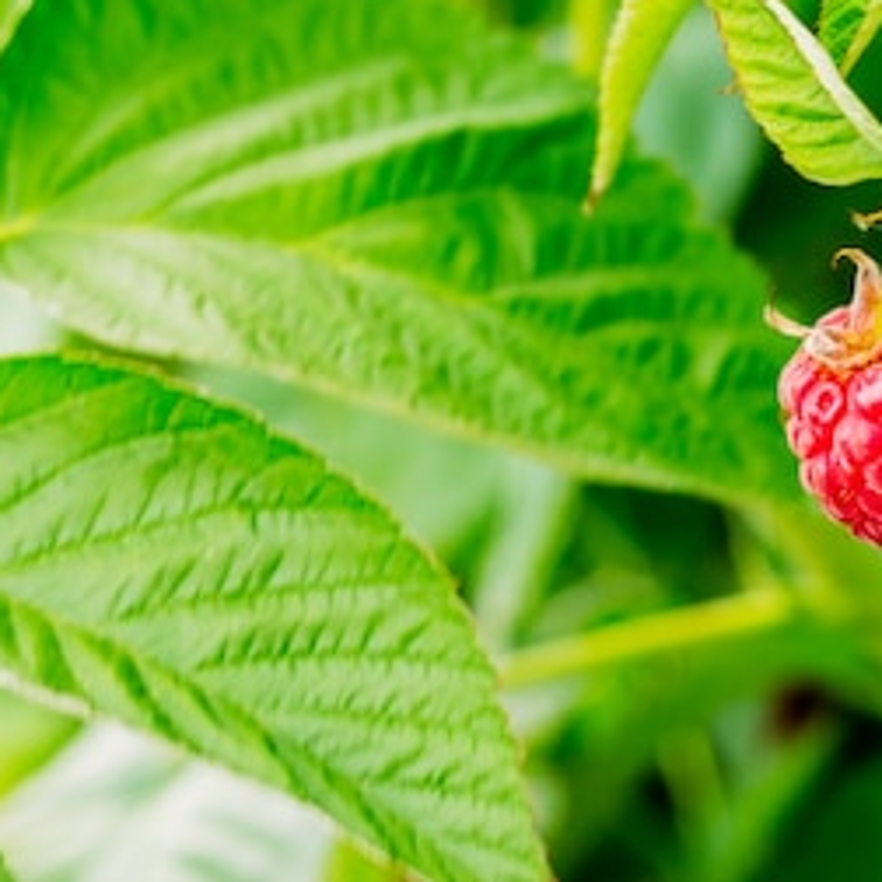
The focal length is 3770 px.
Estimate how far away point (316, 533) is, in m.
0.31
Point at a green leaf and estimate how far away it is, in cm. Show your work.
Pixel: (362, 211)
Edge pixels: (5, 50), (768, 393)
Span in pixels = √((768 − 5)² + (393 − 50)²) = 837 px
Real span ≈ 7.7 cm
Distance from the camera = focal length × real span ÷ span in pixels = 3770 × 7.7 ÷ 837 = 34.7 cm
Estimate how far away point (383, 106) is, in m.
0.35
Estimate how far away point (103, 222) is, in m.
0.34
